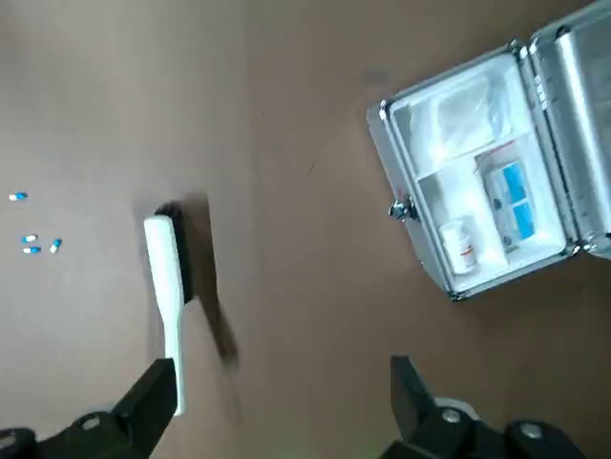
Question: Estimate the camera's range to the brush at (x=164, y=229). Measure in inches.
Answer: 19.1 in

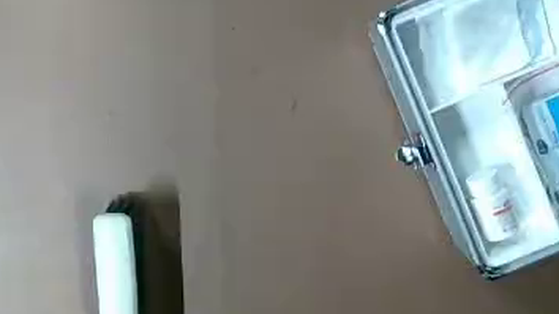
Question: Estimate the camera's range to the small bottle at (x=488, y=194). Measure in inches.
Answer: 20.8 in

